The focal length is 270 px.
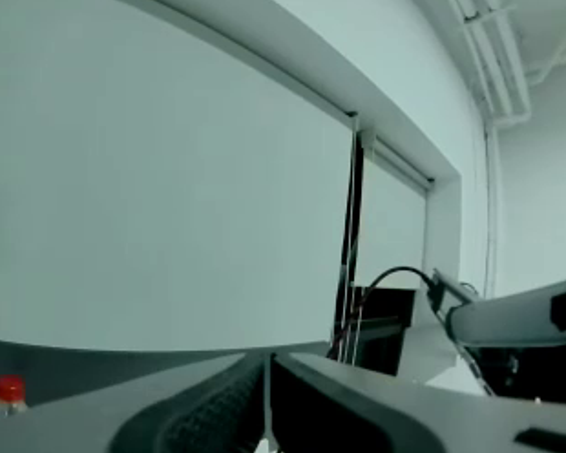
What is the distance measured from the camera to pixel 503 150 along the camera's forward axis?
82.83 inches

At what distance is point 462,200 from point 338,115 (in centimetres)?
93.7

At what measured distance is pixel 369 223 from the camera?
1.09m

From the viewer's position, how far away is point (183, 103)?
0.55 metres

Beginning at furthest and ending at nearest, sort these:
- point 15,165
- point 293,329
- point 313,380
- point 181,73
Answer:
point 293,329
point 181,73
point 15,165
point 313,380

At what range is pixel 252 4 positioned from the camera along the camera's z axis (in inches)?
21.45

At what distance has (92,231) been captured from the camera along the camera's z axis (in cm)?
43.8

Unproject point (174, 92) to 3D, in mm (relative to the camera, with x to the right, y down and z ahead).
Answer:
(-237, -298, 539)

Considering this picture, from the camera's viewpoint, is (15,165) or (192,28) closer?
(15,165)

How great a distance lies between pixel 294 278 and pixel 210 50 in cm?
64.3

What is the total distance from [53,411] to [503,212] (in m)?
2.78

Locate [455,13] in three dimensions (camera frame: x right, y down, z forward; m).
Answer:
(1.070, -1.268, 1.270)

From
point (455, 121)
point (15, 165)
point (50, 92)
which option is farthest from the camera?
point (455, 121)

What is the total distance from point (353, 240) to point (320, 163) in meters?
0.35

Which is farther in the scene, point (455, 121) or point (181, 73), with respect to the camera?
point (455, 121)

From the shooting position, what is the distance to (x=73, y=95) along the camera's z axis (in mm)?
406

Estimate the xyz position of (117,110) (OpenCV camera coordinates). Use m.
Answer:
(-0.326, -0.231, 0.463)

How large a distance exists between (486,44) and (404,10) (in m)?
0.84

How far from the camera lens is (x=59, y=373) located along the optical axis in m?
0.26

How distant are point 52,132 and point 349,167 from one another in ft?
2.79

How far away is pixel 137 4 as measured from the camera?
47.0 centimetres

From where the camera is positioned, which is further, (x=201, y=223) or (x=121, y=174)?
(x=201, y=223)

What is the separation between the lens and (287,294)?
2.434 ft
